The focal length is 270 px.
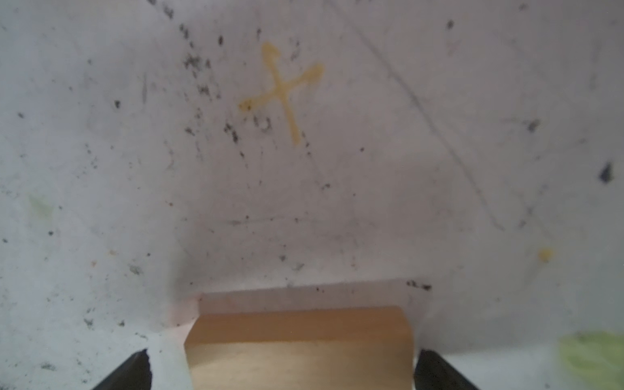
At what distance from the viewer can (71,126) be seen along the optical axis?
0.269 feet

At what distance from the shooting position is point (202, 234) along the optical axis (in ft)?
0.30

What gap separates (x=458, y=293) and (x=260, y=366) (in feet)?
0.23

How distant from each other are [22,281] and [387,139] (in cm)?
14.5

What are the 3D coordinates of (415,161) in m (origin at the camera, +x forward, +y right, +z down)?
(0.087, 0.031, -0.009)

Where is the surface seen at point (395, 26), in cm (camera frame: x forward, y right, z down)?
(7.8, 2.2, -4.2)

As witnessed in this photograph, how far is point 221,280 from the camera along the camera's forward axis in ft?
0.31

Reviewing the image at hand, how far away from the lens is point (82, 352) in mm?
103

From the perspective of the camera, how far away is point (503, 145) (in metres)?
0.09

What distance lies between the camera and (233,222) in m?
0.09

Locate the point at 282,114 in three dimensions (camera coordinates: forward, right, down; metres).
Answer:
(0.083, -0.009, -0.022)

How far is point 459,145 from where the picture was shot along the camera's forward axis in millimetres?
86

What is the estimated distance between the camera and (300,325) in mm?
92

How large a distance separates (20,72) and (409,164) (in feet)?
0.41

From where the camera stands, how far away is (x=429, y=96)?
0.270ft

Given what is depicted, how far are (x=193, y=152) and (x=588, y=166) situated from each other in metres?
0.12

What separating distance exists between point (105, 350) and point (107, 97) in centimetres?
9.5

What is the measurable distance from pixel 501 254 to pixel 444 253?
1.7cm
